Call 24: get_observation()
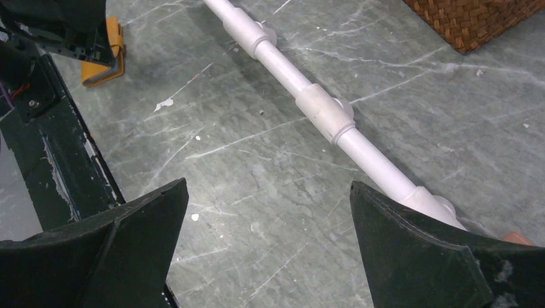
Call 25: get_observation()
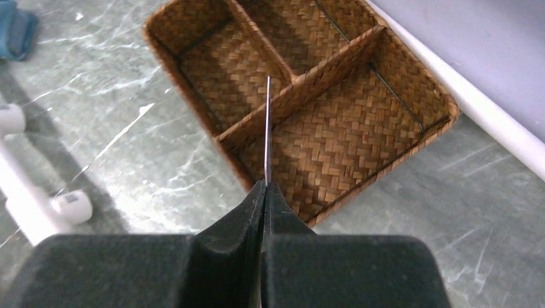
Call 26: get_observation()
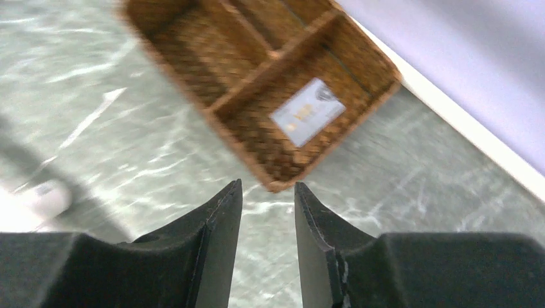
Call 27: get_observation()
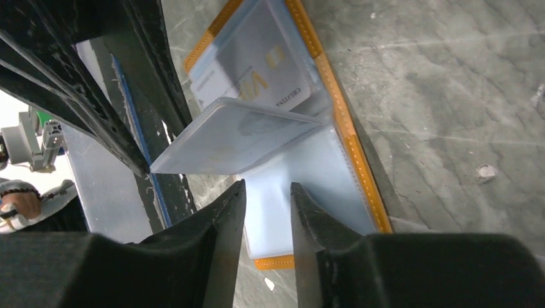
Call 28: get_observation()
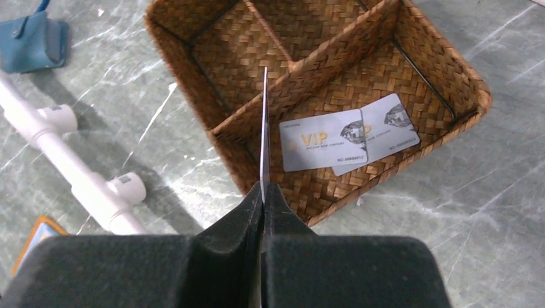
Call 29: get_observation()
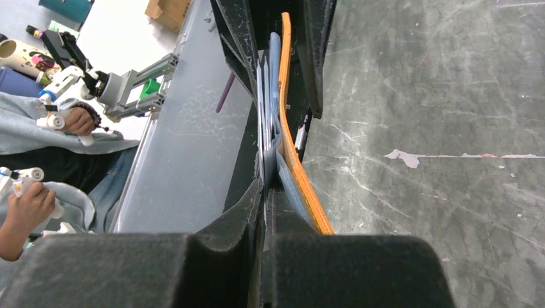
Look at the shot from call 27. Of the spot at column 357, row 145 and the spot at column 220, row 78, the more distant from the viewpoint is the spot at column 220, row 78.
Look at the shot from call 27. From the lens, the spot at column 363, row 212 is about 0.134m away.
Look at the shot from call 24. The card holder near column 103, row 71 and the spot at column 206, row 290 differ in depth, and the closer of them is the spot at column 206, row 290.
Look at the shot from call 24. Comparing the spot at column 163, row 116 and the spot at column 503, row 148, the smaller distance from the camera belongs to the spot at column 503, row 148.
